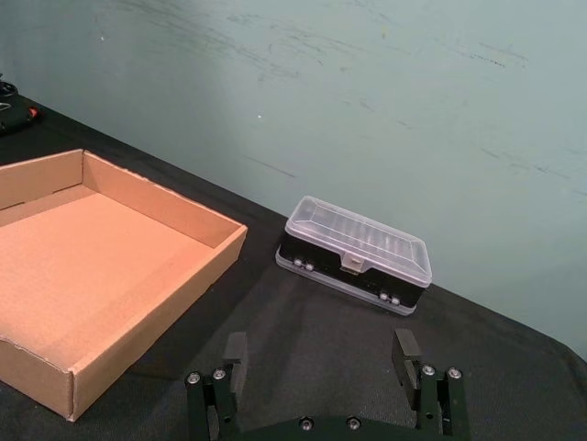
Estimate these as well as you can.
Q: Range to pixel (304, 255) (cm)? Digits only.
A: 36.6
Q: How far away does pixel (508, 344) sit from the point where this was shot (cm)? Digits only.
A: 39.9
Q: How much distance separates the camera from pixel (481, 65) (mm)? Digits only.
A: 567
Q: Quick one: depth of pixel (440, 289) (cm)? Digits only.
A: 45.1
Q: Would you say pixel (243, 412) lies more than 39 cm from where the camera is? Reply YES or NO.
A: NO
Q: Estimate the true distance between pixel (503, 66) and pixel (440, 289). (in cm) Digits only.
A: 37.2
